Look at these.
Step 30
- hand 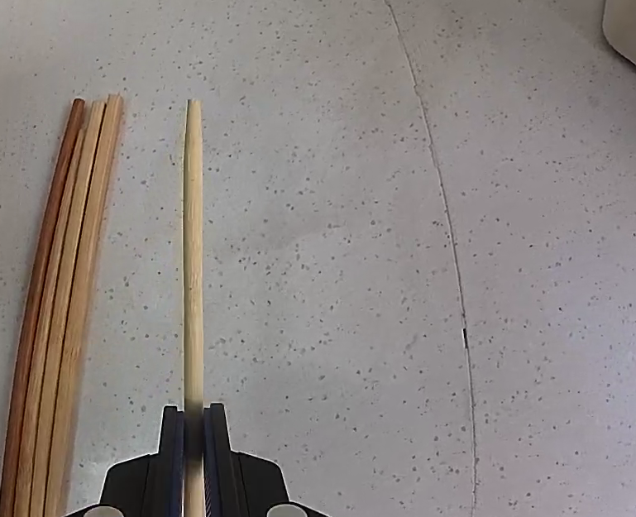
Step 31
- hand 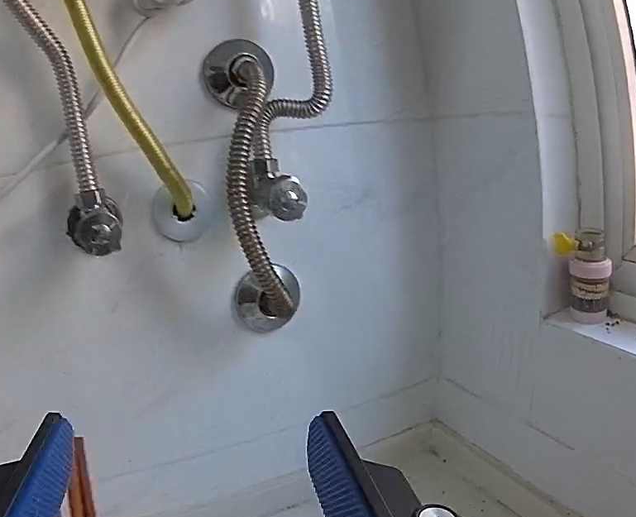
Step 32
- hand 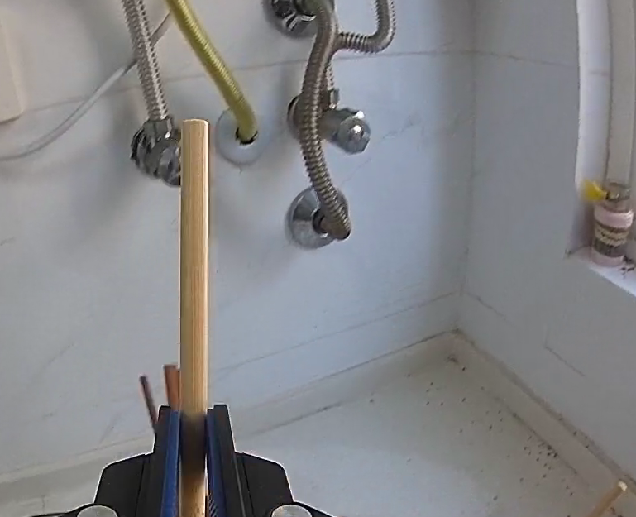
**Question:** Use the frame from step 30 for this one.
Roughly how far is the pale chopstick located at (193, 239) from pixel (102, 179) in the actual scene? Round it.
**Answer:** 8 cm

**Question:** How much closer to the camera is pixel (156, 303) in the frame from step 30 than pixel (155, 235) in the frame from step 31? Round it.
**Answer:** 25 cm

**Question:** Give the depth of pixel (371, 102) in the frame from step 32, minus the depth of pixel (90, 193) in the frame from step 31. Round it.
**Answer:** 14 cm

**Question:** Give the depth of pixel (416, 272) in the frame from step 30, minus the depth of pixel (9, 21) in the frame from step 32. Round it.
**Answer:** -13 cm

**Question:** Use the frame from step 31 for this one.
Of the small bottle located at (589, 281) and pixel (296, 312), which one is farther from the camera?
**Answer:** pixel (296, 312)

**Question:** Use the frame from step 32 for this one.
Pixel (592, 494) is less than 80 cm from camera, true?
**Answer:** yes

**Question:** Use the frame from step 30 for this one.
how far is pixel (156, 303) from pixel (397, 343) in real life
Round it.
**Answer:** 9 cm

